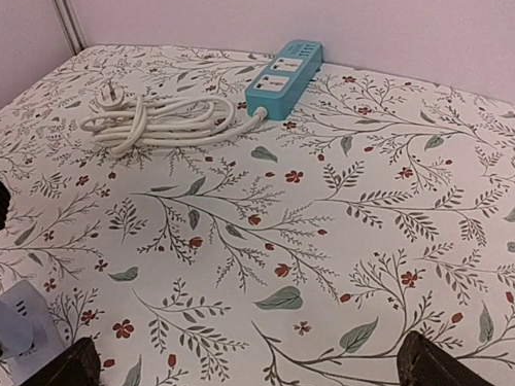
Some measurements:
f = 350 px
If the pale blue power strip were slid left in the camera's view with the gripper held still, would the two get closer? yes
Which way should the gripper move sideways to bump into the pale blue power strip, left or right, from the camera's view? right
